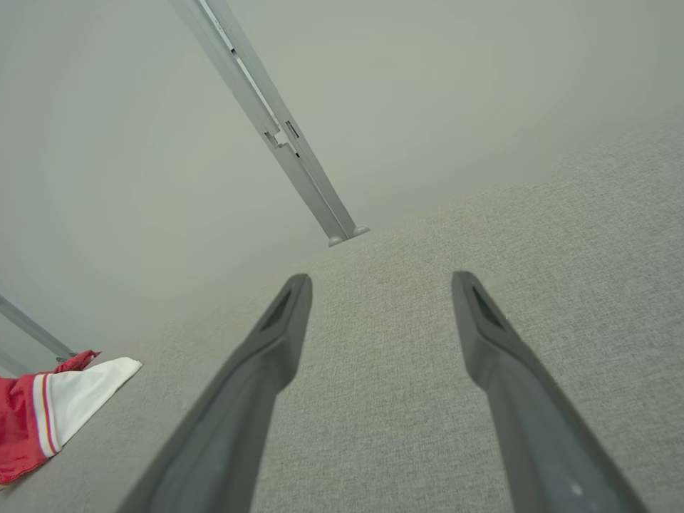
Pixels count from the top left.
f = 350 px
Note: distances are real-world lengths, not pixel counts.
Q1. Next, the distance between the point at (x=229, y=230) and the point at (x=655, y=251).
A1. 783 mm

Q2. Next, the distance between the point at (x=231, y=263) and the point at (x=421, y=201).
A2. 487 mm

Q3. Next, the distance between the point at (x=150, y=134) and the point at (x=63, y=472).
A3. 596 mm

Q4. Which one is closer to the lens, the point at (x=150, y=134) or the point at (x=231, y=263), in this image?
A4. The point at (x=150, y=134)

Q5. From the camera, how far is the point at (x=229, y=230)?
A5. 841 mm

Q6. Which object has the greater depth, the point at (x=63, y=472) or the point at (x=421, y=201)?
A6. The point at (x=421, y=201)

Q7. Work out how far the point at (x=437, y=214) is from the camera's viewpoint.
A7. 409 mm

